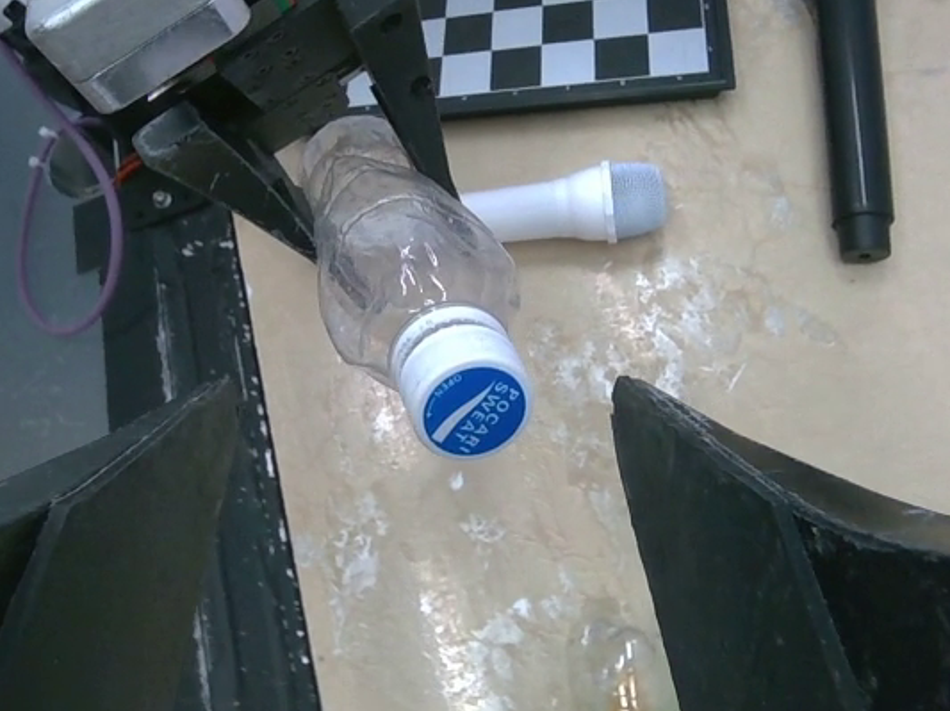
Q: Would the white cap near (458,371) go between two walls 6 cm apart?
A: Yes
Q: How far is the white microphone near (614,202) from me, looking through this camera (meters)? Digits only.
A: 0.401
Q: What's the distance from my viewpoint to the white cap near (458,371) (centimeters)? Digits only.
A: 15.7
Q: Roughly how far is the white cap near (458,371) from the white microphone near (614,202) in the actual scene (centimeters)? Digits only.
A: 27.4
